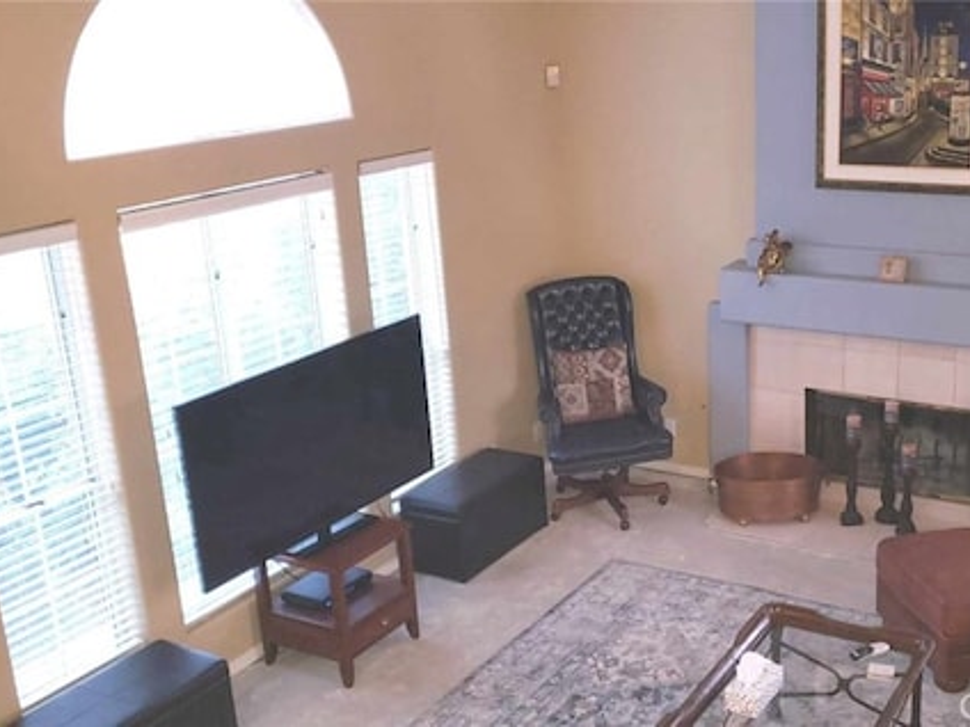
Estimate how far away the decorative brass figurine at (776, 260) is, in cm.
584.0
